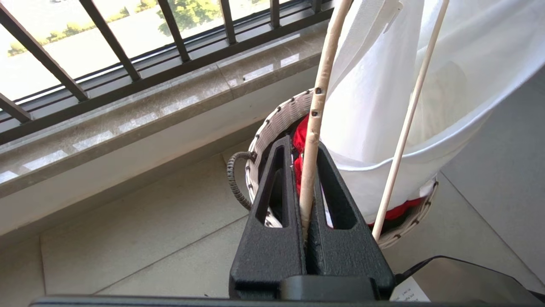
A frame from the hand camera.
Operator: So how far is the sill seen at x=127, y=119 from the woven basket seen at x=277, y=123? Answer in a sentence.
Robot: The segment joining the sill seen at x=127, y=119 and the woven basket seen at x=277, y=123 has a length of 0.381 m.
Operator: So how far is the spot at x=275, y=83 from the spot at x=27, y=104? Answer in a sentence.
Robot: The segment joining the spot at x=275, y=83 and the spot at x=27, y=104 has a length of 0.611 m.
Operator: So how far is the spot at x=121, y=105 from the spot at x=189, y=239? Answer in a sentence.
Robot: The segment joining the spot at x=121, y=105 and the spot at x=189, y=239 has a length of 0.420 m.
